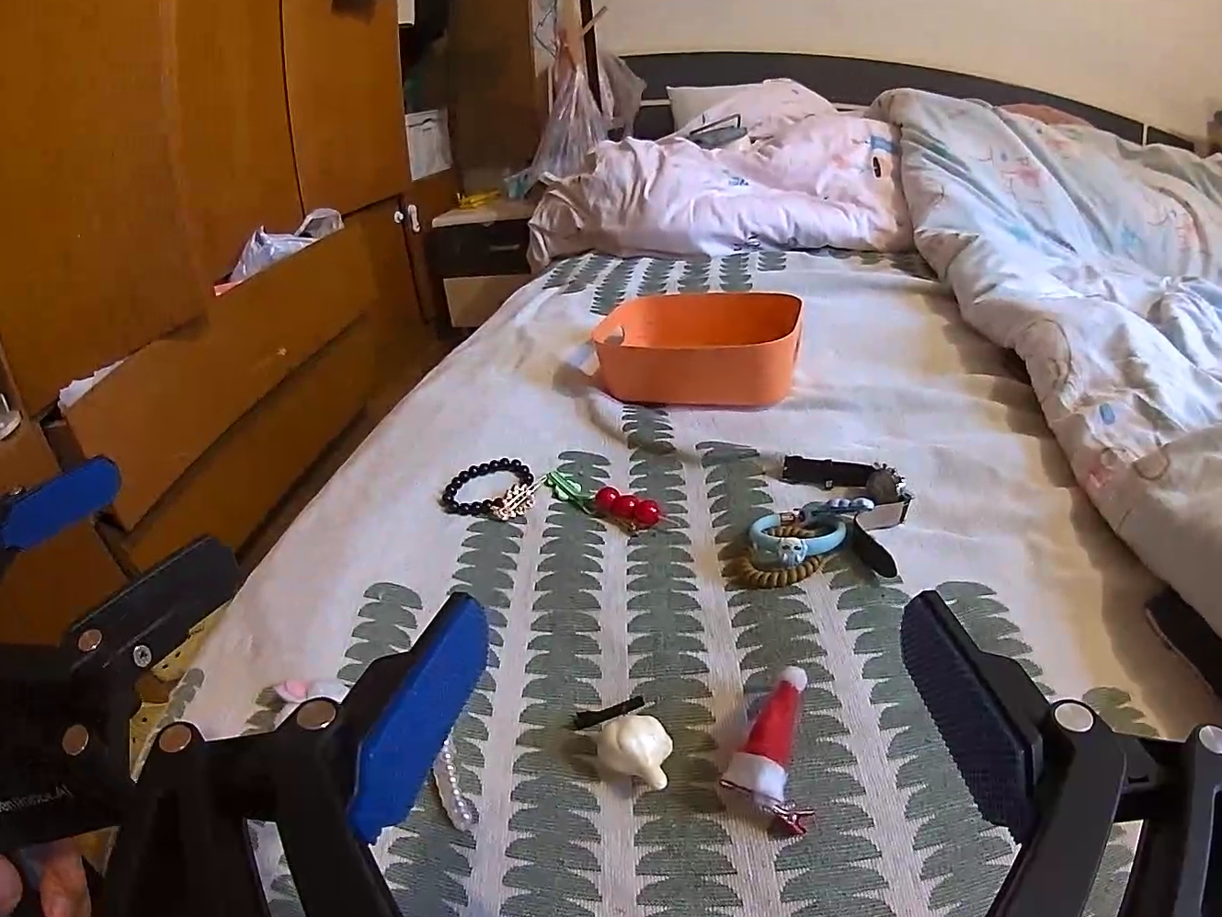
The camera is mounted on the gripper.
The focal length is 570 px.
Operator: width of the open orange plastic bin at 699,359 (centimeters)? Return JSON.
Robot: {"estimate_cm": 19.0}
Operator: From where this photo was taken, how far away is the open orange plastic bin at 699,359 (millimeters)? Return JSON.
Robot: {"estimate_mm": 498}
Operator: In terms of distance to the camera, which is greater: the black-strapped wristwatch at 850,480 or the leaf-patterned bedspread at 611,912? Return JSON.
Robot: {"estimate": "black-strapped wristwatch"}
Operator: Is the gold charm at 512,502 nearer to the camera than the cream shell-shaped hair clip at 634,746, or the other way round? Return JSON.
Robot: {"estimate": "cream shell-shaped hair clip"}
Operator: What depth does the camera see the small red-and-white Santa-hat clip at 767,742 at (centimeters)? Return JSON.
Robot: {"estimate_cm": 22.5}
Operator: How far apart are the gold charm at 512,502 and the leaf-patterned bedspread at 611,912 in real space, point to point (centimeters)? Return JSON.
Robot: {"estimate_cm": 30.3}
